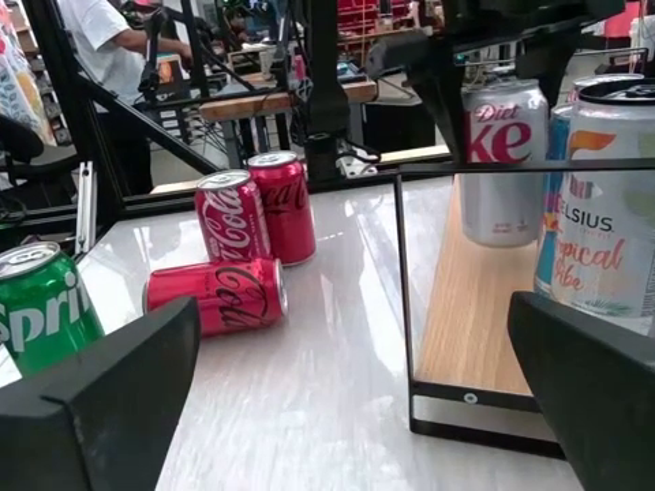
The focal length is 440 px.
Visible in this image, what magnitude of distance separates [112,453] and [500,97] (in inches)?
12.94

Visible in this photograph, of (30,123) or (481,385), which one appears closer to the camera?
(481,385)

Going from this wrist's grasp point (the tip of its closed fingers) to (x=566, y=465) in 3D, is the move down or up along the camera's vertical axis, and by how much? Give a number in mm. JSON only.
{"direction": "down", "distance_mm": 110}

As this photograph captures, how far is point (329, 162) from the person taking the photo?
718 millimetres

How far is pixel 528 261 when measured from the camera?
0.381m

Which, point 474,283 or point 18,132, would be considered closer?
point 474,283

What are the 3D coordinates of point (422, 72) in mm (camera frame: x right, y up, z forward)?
(68, 125, 324)

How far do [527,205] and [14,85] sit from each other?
11.832 ft

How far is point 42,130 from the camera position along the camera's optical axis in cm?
316.0

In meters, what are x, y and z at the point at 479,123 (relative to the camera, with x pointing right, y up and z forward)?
(0.110, 0.089, 0.327)

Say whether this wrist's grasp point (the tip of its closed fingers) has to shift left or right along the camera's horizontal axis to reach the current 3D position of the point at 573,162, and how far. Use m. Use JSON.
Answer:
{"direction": "right", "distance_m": 0.099}

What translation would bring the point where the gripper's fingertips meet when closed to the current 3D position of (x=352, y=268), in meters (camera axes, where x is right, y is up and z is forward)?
(0.021, -0.006, 0.389)

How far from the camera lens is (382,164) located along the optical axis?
2.495ft

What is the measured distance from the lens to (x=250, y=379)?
0.358 meters

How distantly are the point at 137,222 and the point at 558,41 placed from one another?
2.077 ft

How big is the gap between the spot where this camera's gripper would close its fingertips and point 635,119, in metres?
0.166

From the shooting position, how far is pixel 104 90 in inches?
25.58

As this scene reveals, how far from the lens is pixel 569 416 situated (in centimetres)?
8.7

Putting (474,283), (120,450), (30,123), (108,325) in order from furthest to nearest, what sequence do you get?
(30,123)
(108,325)
(474,283)
(120,450)

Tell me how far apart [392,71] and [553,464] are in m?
0.272

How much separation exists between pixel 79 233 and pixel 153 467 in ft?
2.164

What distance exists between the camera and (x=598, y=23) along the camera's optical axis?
1.089 feet

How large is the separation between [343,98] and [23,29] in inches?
146.70

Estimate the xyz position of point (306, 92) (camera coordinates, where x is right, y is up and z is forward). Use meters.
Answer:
(-0.031, 0.224, 0.650)

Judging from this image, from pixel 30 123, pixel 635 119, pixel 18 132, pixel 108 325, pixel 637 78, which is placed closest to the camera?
pixel 635 119

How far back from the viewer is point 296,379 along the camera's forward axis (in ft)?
1.156

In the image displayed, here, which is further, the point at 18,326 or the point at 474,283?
the point at 474,283
